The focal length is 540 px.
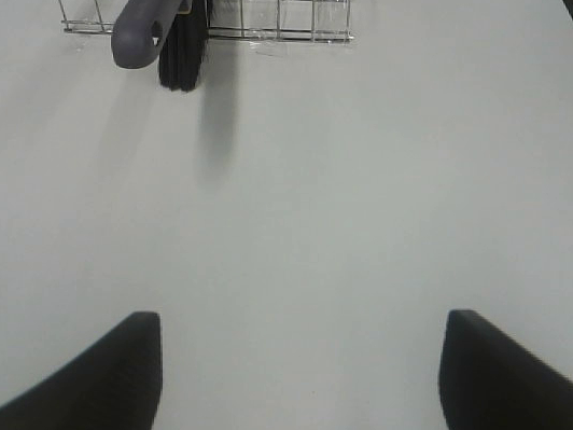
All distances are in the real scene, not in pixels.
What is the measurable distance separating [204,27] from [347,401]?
15.02 inches

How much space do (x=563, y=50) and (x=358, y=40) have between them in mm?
218

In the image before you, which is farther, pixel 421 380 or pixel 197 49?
pixel 197 49

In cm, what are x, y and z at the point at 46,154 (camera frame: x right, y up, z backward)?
(-20.3, 5.1, -46.5)

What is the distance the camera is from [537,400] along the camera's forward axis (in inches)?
3.27

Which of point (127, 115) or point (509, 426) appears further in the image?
point (127, 115)

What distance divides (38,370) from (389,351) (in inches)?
8.89

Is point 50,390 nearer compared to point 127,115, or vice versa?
point 50,390

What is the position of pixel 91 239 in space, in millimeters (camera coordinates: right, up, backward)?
(-147, -19, -411)

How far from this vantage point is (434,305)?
1.247ft

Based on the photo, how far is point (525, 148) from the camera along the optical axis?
18.78 inches

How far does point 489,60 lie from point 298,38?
200mm

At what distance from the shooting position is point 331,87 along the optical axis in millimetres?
526

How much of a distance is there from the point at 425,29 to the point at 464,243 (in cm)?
28.5

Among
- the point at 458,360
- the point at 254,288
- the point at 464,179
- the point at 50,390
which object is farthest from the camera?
the point at 464,179

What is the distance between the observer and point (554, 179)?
17.88 inches

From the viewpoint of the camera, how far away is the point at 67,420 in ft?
0.260

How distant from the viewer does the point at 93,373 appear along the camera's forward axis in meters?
0.091

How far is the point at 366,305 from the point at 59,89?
35.3cm

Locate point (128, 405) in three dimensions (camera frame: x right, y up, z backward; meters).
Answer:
(-0.028, -0.034, -0.098)

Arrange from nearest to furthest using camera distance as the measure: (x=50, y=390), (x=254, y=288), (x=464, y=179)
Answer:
(x=50, y=390) < (x=254, y=288) < (x=464, y=179)

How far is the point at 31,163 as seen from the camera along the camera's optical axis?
458mm

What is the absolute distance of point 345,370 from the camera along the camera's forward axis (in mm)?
351
